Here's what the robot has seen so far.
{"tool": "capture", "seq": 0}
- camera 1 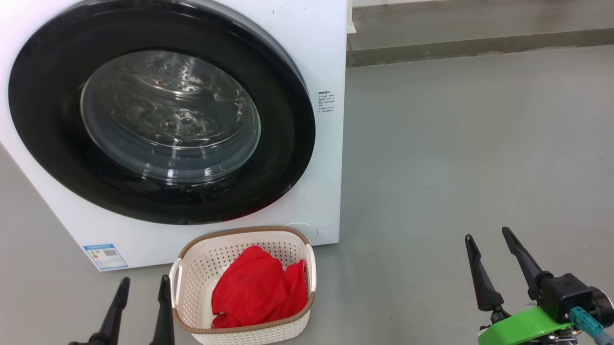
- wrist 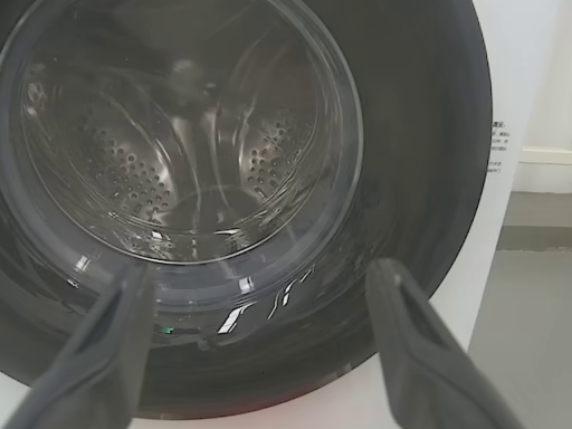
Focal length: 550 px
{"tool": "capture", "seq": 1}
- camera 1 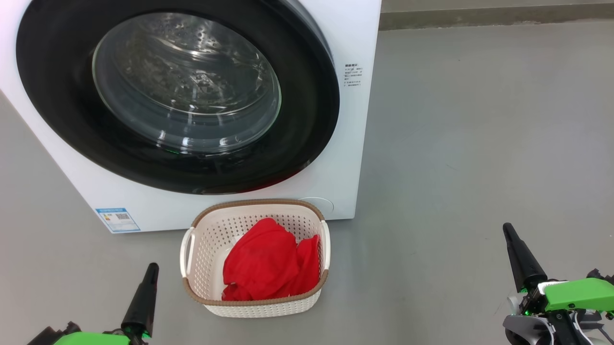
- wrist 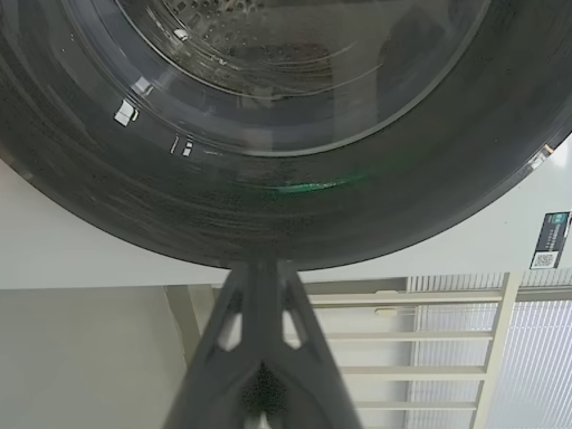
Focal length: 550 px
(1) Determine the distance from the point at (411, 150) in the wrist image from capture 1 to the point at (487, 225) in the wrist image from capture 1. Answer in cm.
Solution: About 13.2 centimeters.
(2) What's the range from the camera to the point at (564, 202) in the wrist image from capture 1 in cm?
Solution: About 50.1 centimeters.
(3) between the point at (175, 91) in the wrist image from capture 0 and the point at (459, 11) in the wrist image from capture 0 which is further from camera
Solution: The point at (175, 91) in the wrist image from capture 0.
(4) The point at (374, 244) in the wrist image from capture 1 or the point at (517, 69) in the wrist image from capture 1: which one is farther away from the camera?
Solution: The point at (374, 244) in the wrist image from capture 1.
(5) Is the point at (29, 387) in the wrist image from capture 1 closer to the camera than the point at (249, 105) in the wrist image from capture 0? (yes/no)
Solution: No.
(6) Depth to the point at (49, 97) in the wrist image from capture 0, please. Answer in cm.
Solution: About 46.8 centimeters.
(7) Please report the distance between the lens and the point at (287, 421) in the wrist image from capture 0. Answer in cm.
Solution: About 58.8 centimeters.
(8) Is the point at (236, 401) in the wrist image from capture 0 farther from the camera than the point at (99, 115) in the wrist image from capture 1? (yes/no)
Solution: Yes.
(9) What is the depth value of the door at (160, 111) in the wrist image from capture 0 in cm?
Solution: About 49.2 centimeters.
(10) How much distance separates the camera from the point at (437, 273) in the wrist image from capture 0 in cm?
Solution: About 48.3 centimeters.
